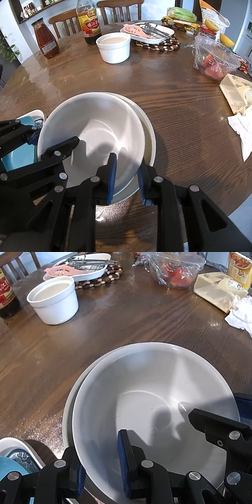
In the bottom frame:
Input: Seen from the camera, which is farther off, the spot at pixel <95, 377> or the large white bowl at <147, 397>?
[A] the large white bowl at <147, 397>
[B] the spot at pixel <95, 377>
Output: A
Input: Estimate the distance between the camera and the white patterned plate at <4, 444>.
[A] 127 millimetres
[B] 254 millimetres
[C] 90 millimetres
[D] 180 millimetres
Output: A
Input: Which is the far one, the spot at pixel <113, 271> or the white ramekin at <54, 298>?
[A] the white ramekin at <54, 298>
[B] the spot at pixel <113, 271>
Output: B
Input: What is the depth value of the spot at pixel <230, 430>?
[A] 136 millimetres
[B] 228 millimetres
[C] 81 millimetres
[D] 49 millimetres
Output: C
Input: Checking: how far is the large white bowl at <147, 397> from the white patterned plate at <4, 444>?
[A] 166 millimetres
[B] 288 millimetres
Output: A
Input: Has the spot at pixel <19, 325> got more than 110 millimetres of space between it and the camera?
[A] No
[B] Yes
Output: B
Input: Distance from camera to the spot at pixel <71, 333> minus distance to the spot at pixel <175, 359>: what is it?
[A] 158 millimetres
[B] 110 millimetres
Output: B
